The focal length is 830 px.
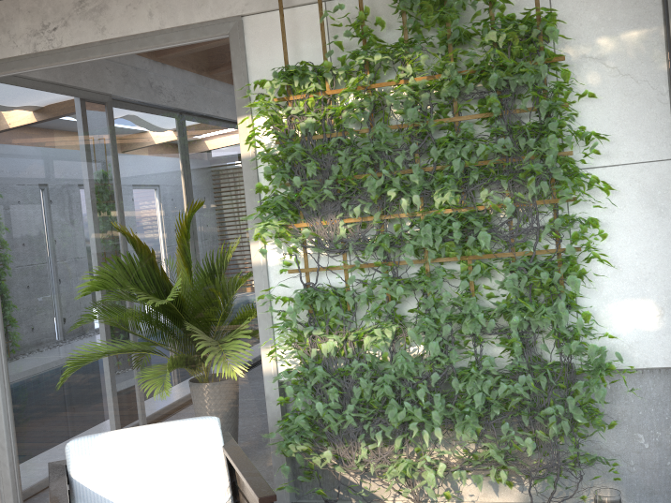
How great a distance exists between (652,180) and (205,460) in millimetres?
2343

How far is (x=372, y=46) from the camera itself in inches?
158

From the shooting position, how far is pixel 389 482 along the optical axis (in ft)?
14.2

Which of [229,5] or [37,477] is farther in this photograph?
[37,477]

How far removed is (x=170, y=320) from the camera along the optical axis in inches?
178

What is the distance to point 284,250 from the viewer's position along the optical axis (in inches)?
169

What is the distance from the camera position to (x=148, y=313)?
4.56 m

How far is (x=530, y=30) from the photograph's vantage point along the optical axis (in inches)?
144

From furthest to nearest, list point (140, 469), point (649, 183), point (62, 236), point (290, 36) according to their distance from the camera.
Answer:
1. point (62, 236)
2. point (290, 36)
3. point (649, 183)
4. point (140, 469)

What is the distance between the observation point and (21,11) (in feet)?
15.0

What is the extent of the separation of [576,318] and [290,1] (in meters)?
2.09

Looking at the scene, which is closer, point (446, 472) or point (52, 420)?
point (446, 472)

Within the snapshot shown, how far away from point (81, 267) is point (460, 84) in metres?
2.34

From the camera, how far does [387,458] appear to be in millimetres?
4092

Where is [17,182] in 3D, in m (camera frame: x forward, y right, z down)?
(4.72, -1.84, -0.40)

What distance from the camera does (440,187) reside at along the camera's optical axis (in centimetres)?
391

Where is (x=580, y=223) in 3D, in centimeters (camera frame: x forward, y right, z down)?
(392, 113, -13)

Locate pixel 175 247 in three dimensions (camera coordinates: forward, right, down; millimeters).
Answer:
(4486, -870, -20)

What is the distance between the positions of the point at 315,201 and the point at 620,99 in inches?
58.3

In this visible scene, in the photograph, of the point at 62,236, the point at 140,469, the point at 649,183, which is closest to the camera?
the point at 140,469

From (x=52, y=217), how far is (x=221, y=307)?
1142mm

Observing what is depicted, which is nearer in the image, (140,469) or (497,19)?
(140,469)

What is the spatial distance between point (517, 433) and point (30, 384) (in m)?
2.78
